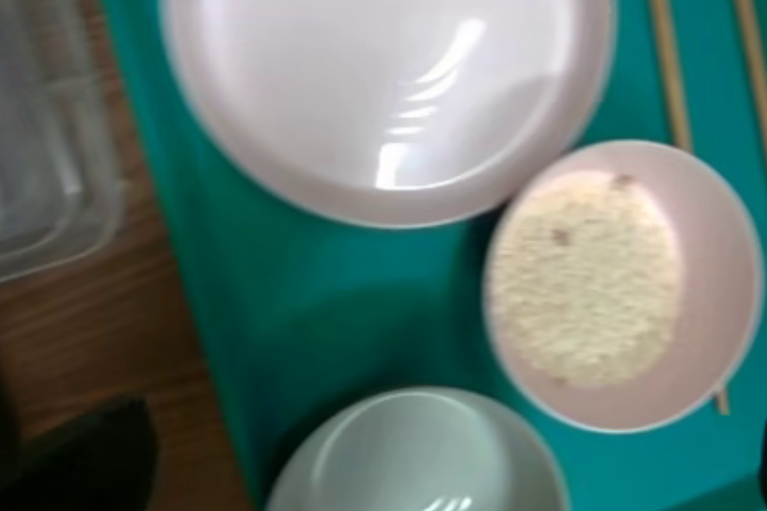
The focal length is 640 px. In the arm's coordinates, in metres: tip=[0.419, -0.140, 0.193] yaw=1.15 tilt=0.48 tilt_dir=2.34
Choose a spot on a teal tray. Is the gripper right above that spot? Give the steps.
Teal tray: pixel (335, 304)
Going straight down, the gripper lands at: (376, 273)
Gap right in the image ≈ -0.018 m
Gap up in the image ≈ -0.014 m
Image right, in the arm's axes = (cos(yaw), sin(yaw)) = (cos(1.15), sin(1.15)) = (0.408, 0.913)
Image up, in the arm's axes = (-sin(yaw), cos(yaw)) = (-0.913, 0.408)
Move = gap right · image right + gap up · image up = -0.018 · (0.408, 0.913) + (-0.014) · (-0.913, 0.408) = (0.005, -0.022) m
Target = tip + move = (0.419, -0.140) + (0.005, -0.022) = (0.424, -0.162) m
Distance to move = √(0.005² + (-0.022)²) = 0.023 m
Lined up (within 0.02 m)? 0.023 ≥ 0.02, so no
